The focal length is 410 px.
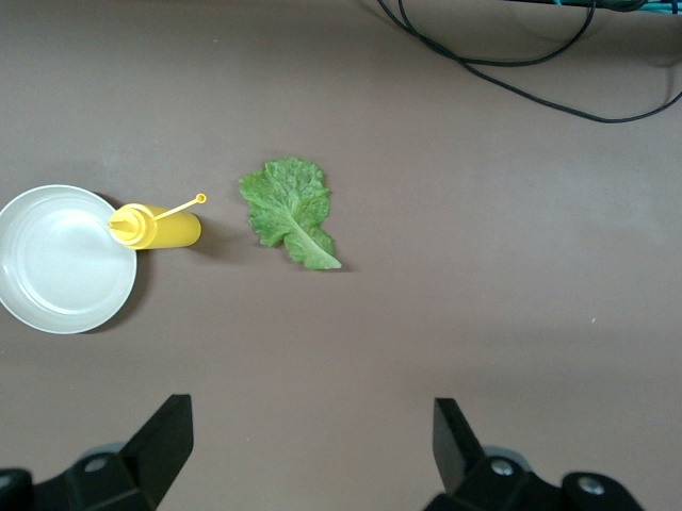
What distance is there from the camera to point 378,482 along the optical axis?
22.83 inches

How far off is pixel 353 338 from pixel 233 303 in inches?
6.72

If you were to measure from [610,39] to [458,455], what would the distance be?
0.643 m

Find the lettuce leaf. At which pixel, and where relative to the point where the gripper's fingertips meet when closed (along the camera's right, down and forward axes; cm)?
[289,211], offset (-6.0, -12.0, 37.7)

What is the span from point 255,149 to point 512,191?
35.3cm

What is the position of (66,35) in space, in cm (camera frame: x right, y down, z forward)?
(-37.1, -29.7, 54.7)

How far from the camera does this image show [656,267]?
56.3 cm

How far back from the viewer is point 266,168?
0.546 meters

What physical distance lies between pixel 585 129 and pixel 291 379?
20.78 inches

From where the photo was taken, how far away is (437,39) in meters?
0.547

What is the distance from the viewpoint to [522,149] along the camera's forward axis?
556 mm

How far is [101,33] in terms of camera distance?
547mm

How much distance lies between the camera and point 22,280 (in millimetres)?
556

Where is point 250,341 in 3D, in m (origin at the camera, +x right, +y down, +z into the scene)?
(-0.128, 0.116, 0.570)

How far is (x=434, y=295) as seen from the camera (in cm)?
56.6
